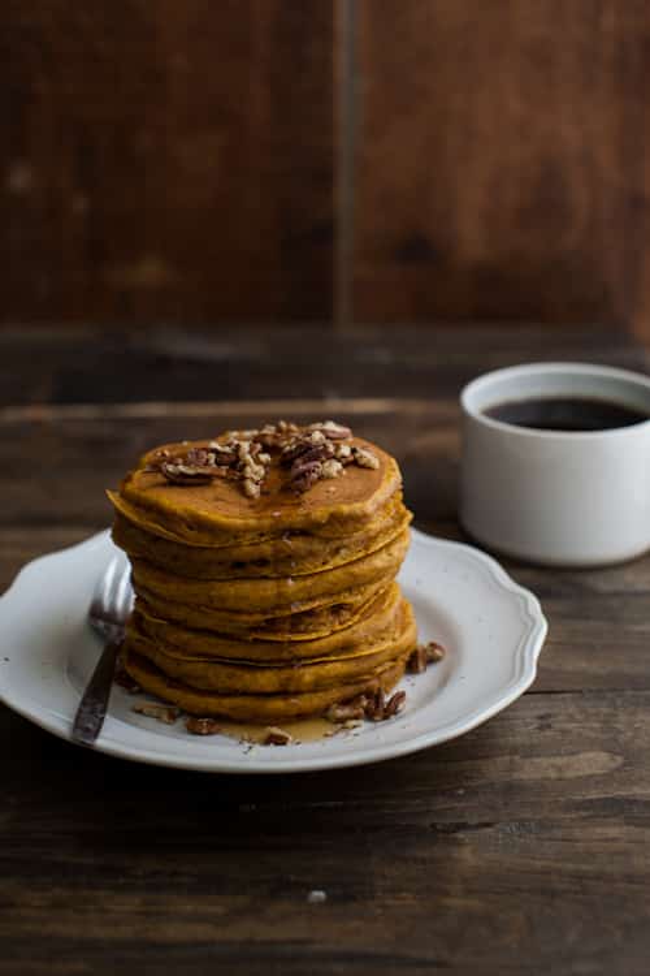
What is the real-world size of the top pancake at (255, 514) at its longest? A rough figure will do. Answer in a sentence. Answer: My estimate is 11 centimeters.
